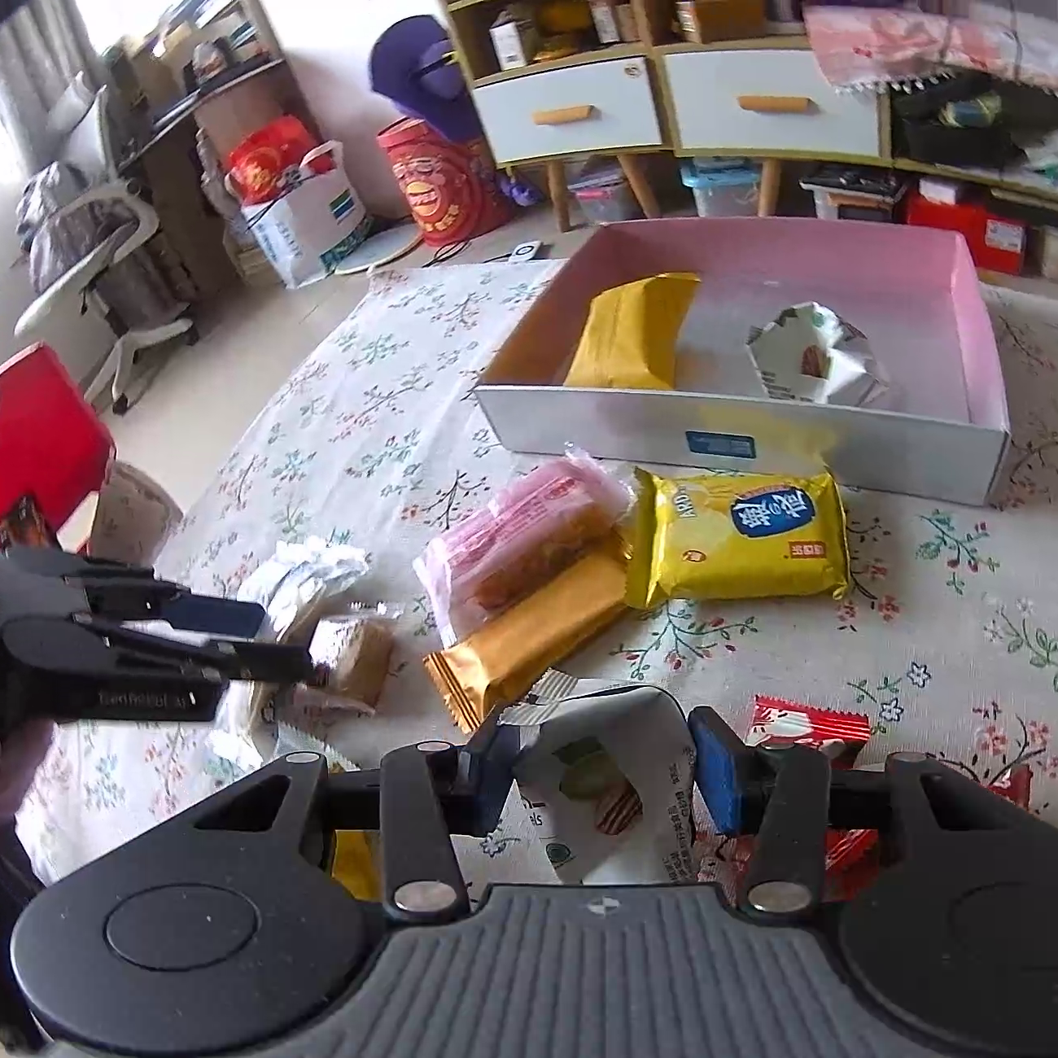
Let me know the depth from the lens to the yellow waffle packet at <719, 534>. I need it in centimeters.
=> 23.0
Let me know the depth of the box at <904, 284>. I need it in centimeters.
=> 32.9
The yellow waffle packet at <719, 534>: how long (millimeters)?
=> 84
